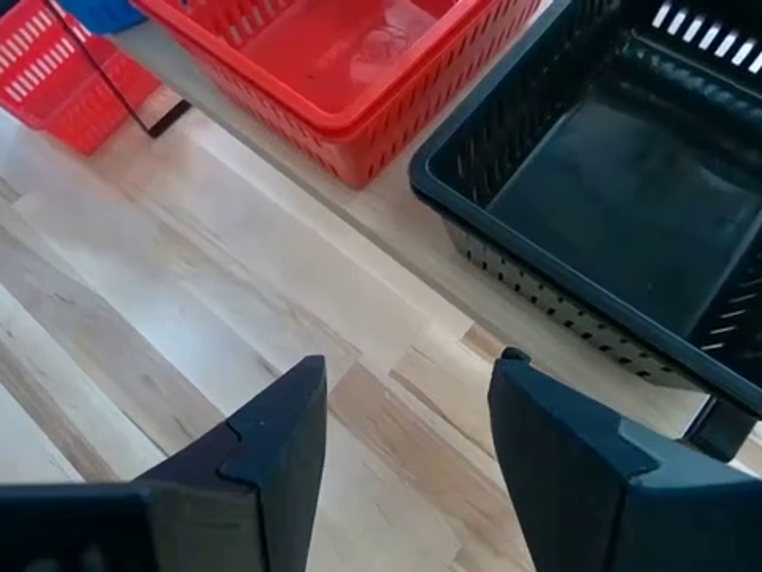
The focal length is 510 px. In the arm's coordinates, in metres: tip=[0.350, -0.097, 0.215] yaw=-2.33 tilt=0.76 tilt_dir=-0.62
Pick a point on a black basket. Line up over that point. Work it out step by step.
Black basket: pixel (637, 172)
Going straight down, the gripper lands at: (426, 458)
Error right in the picture: about 0.087 m
Error up in the picture: about 0.092 m
Picture right, in the arm's axes = (cos(yaw), sin(yaw)) = (cos(-2.33), sin(-2.33)) = (-0.688, -0.725)
Picture up, in the arm's axes = (-sin(yaw), cos(yaw)) = (0.725, -0.688)
Move = error right * picture right + error up * picture up = 0.087 * (-0.688, -0.725) + 0.092 * (0.725, -0.688) = (0.007, -0.126) m
New position = tip + move = (0.350, -0.097) + (0.007, -0.126) = (0.357, -0.223) m
Length of the move = sqrt(0.007^2 + (-0.126)^2) = 0.126 m
Lined up to begin with (within 0.02 m)? 0.126 >= 0.02, so no
